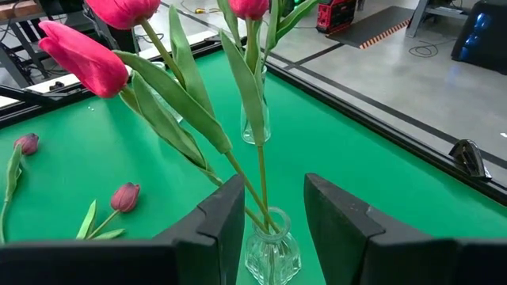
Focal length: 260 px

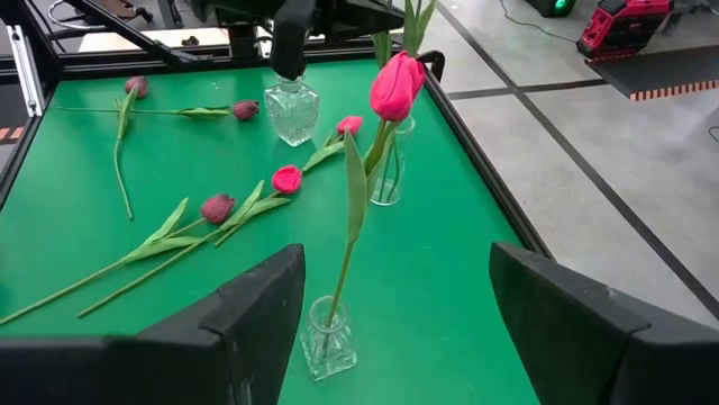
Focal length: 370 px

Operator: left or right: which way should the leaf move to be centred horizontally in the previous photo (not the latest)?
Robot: right
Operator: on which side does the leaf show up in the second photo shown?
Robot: left
